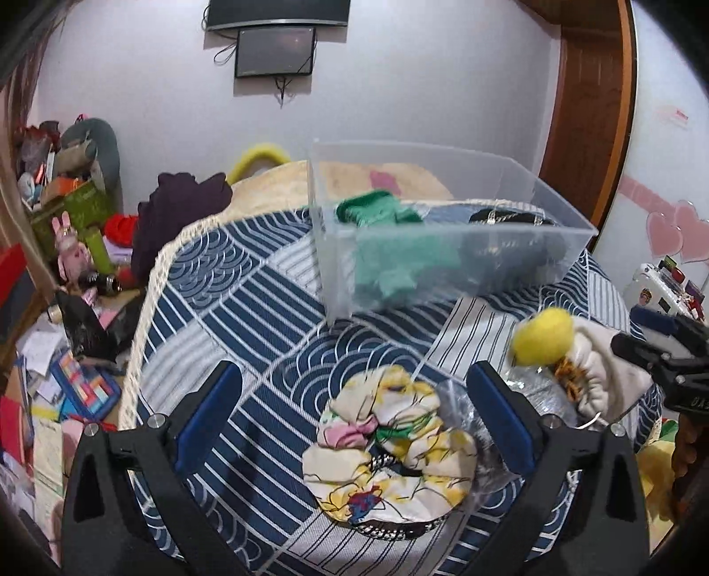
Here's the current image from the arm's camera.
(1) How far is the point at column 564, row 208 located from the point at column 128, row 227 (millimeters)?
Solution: Best guess: 1136 millimeters.
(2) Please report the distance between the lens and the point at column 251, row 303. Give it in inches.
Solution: It's 7.5 inches away.
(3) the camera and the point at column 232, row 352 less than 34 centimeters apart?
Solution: Yes.
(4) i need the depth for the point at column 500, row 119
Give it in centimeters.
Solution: Roughly 150.0 centimeters.
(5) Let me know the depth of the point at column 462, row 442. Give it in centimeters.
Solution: Somewhere near 11.3 centimeters.
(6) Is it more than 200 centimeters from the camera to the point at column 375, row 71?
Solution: No.
